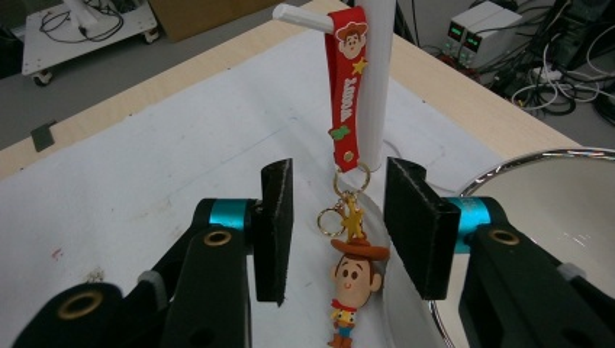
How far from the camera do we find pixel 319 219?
0.821 feet

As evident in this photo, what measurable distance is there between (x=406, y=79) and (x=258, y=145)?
182 mm

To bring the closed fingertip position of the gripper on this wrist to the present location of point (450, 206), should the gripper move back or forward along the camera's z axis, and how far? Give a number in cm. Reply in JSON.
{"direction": "back", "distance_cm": 3.7}

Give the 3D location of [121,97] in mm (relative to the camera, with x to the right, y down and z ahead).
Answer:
(-247, -101, 416)

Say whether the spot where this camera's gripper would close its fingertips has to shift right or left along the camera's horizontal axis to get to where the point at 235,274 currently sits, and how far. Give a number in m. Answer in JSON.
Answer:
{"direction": "left", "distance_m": 0.022}

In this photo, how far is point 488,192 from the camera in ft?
0.533

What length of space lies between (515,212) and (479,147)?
4.71 inches

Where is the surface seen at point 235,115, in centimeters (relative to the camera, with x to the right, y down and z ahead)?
(-7.7, -6.3, 34.2)

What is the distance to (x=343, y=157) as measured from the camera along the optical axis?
0.216 meters

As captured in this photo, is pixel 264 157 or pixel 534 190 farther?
pixel 264 157

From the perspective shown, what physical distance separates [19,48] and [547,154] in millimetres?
2377

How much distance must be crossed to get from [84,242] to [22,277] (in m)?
0.053

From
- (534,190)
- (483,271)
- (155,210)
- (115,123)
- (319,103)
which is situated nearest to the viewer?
(483,271)

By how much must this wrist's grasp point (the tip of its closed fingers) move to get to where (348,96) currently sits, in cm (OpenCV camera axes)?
(1.6, -5.2, 7.5)

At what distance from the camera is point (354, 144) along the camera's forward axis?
216 millimetres

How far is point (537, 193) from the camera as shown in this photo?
0.529 ft

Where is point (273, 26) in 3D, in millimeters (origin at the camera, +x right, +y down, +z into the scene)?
(-49, -213, 457)

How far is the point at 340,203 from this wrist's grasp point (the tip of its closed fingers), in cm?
13.3

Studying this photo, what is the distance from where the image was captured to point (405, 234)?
0.302 feet

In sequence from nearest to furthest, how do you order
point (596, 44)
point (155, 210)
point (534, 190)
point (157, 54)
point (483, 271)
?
point (483, 271) < point (534, 190) < point (155, 210) < point (596, 44) < point (157, 54)

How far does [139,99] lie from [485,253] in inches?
17.28

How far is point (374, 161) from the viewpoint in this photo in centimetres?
25.1

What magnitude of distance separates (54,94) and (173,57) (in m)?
0.600

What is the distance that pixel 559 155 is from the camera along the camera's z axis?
14.6cm

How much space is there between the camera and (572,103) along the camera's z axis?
1.075 meters

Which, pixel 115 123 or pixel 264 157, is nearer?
pixel 264 157

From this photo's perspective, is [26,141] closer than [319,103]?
No
